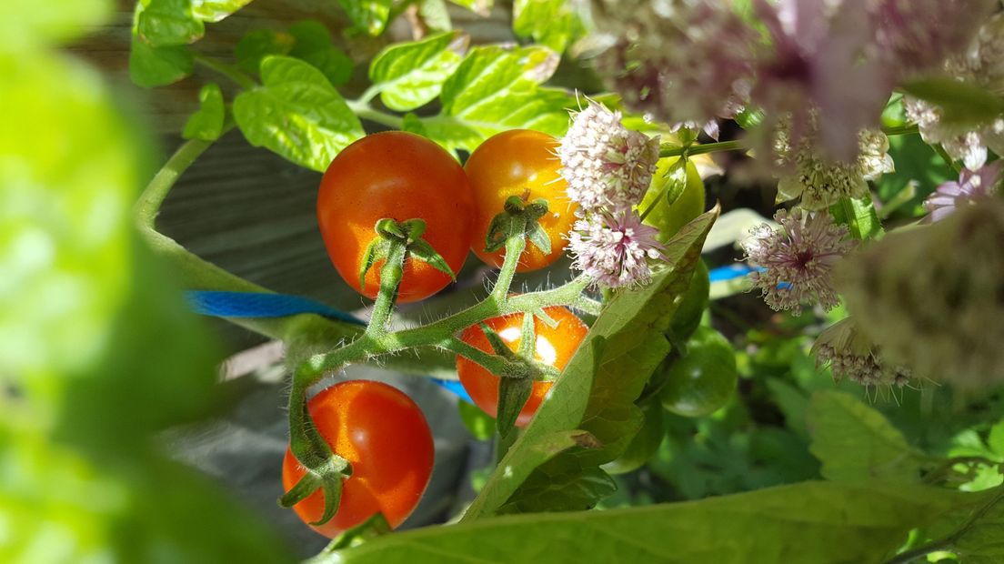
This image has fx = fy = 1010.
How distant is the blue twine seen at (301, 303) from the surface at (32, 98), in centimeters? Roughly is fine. 14
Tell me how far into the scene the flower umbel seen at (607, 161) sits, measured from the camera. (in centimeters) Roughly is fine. 17
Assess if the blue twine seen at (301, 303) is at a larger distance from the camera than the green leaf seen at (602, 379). yep
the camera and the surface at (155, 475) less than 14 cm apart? yep
